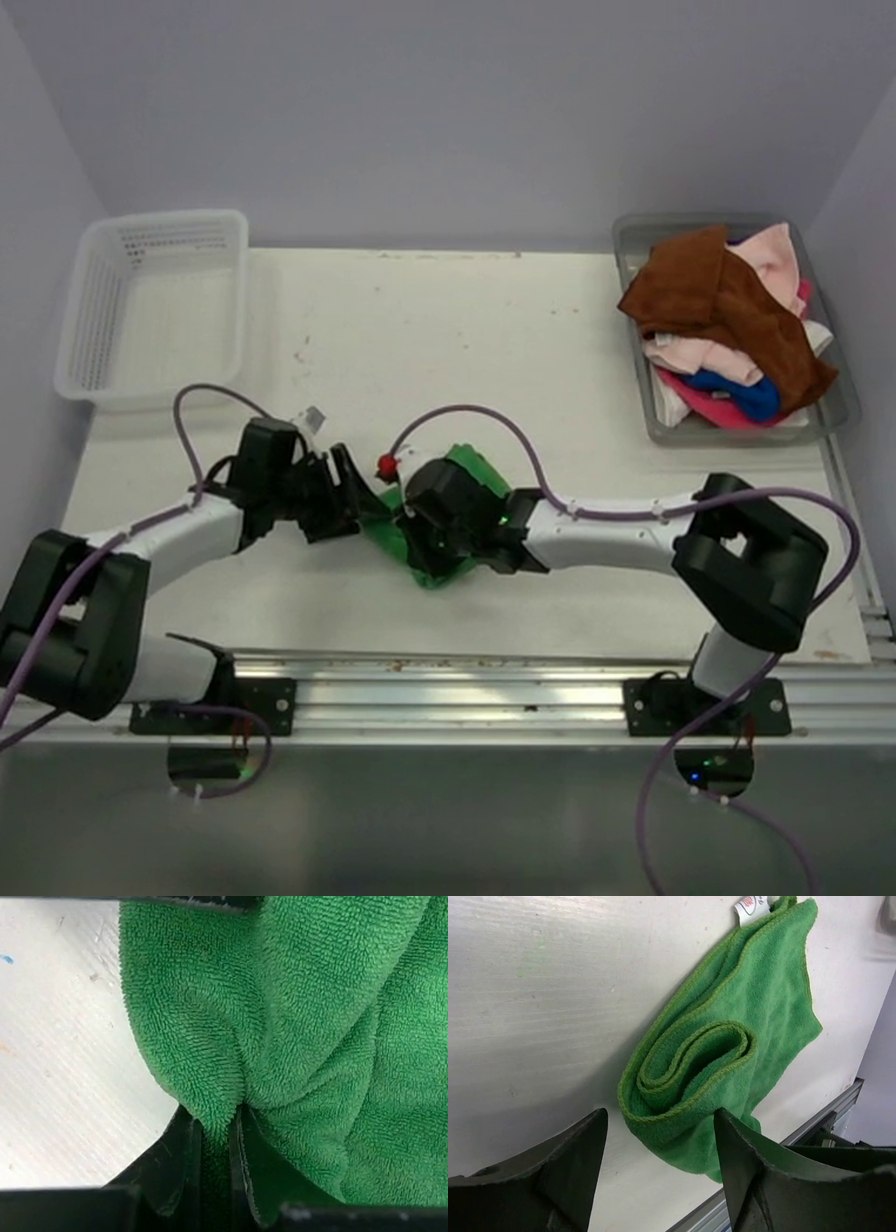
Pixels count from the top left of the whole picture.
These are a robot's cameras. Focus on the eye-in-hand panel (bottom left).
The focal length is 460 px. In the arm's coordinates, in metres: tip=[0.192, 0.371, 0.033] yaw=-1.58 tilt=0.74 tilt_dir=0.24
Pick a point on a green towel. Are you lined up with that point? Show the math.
Green towel: at (365, 968)
Spot straight below the gripper: (232, 1093)
Gap right in the image ~ 0.042 m
Gap up in the image ~ 0.045 m
Image right, in the arm's axes = (cos(yaw), sin(yaw)) = (cos(-1.58), sin(-1.58)) = (-0.009, -1.000)
Image up, in the arm's axes = (-sin(yaw), cos(yaw)) = (1.000, -0.009)
Move = gap right * image right + gap up * image up = 0.042 * (-0.009, -1.000) + 0.045 * (1.000, -0.009) = (0.045, -0.042) m
New position = tip + move = (0.192, 0.371) + (0.045, -0.042) = (0.237, 0.329) m
Length of the move = sqrt(0.045**2 + (-0.042)**2) = 0.062 m
Lined up (within 0.02 m)? 0.062 >= 0.02, so no
